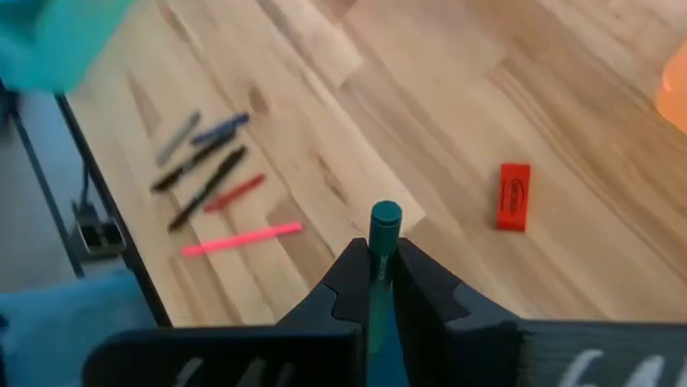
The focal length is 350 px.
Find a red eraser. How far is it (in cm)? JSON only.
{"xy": [511, 219], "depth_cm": 25.3}
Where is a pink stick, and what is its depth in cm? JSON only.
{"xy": [263, 234], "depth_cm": 35.4}
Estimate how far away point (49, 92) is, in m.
0.501
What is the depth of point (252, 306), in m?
0.356
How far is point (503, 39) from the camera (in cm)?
26.7
